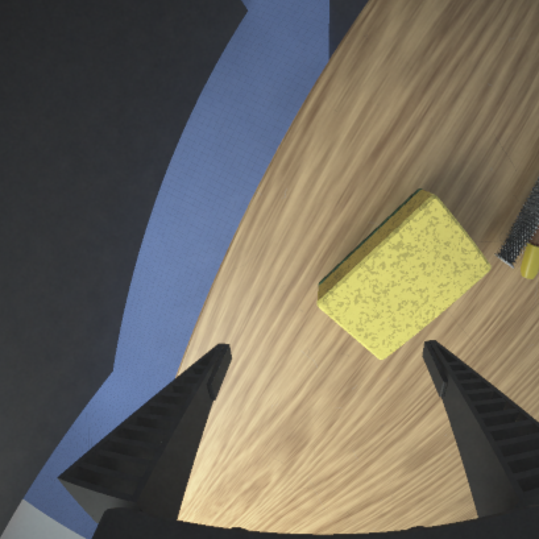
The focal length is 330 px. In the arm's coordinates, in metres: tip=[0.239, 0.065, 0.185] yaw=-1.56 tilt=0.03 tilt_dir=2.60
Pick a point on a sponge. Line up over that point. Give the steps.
Sponge: pixel (402, 274)
Spot straight below the gripper: (327, 262)
Gap right in the image ≈ 0.048 m
Gap up in the image ≈ 0.003 m
Image right, in the arm's axes = (cos(yaw), sin(yaw)) = (cos(-1.56), sin(-1.56)) = (0.011, -1.000)
Image up, in the arm's axes = (-sin(yaw), cos(yaw)) = (1.000, 0.011)
Move = gap right * image right + gap up * image up = 0.048 * (0.011, -1.000) + 0.003 * (1.000, 0.011) = (0.004, -0.048) m
Target = tip + move = (0.239, 0.065) + (0.004, -0.048) = (0.243, 0.017) m
Length of the move = sqrt(0.004^2 + (-0.048)^2) = 0.048 m
Lined up before the move (within 0.02 m)? 0.048 >= 0.02, so no
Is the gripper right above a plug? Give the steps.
Plug: pixel (534, 253)
Spot straight below the gripper: (327, 262)
Gap right in the image ≈ 0.164 m
Gap up in the image ≈ 0.013 m
Image right, in the arm's axes = (cos(yaw), sin(yaw)) = (cos(-1.56), sin(-1.56)) = (0.011, -1.000)
Image up, in the arm's axes = (-sin(yaw), cos(yaw)) = (1.000, 0.011)
Move = gap right * image right + gap up * image up = 0.164 * (0.011, -1.000) + 0.013 * (1.000, 0.011) = (0.015, -0.164) m
Target = tip + move = (0.239, 0.065) + (0.015, -0.164) = (0.254, -0.099) m
Length of the move = sqrt(0.015^2 + (-0.164)^2) = 0.165 m
Lined up (within 0.02 m)? 0.165 >= 0.02, so no
